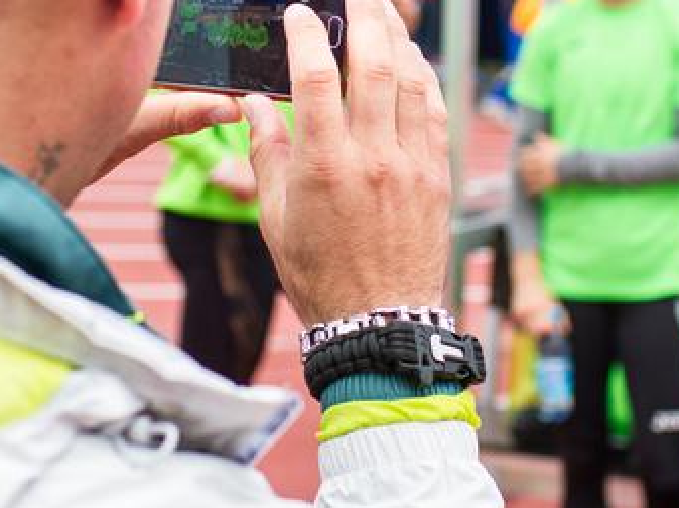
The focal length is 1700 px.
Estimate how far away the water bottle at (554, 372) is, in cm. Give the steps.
Edge pixels: (554, 306), (554, 424)
Actual span ≈ 31.5 cm
Apparent span = 424 - 306 = 118 px
Depth = focal length * actual span / apparent span = 1700 * 31.5 / 118 = 453.8 cm
